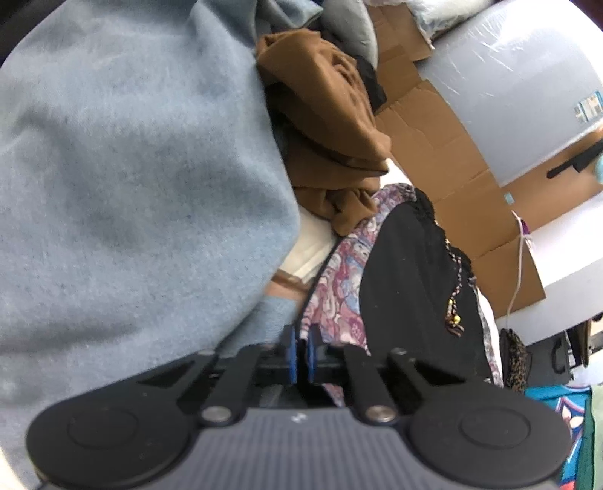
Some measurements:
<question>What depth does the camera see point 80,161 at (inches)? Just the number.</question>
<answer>3.8</answer>
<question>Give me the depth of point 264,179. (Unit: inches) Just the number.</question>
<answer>6.2</answer>
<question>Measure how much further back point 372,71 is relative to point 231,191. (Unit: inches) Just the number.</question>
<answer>10.2</answer>
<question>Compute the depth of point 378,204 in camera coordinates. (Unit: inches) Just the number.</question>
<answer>15.8</answer>
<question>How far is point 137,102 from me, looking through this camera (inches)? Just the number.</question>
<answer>4.4</answer>
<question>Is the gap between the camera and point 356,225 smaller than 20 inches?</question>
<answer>yep</answer>
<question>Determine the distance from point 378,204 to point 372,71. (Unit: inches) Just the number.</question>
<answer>10.3</answer>
